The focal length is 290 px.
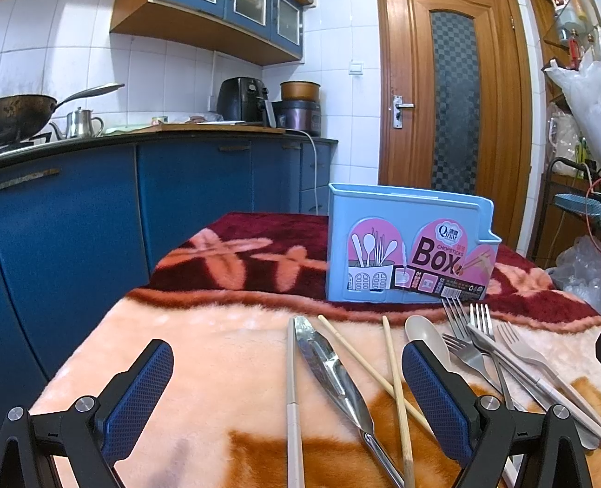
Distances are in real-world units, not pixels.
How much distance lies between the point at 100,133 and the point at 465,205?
1154 mm

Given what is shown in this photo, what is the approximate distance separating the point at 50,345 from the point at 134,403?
649 millimetres

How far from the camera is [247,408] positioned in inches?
5.74

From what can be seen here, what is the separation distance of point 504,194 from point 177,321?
1604 millimetres

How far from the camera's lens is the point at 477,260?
0.258 meters

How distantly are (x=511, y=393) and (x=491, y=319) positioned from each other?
0.329 ft

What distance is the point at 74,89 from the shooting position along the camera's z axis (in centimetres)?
70.8

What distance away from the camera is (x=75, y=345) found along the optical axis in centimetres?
49.3

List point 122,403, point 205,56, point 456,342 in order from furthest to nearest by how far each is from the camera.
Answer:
point 205,56
point 456,342
point 122,403

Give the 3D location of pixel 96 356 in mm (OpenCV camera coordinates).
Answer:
(-158, 85, 169)

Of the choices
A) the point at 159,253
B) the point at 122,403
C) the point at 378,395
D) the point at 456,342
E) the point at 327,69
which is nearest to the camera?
the point at 122,403

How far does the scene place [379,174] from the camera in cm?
152.3

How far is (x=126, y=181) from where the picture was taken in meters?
0.582

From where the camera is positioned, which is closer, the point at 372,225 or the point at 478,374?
the point at 478,374

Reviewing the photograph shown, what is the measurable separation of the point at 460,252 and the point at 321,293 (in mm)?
148

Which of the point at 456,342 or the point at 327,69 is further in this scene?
the point at 327,69

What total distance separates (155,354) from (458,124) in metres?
1.594

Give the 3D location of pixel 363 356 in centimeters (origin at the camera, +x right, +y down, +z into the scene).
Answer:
(4.6, 8.0, 19.1)

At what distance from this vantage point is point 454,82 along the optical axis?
3.841ft

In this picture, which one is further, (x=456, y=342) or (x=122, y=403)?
(x=456, y=342)

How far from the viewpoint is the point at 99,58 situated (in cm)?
75.5

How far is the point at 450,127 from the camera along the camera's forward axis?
126.4cm

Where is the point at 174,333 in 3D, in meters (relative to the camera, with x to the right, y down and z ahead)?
(-0.102, 0.071, 0.209)
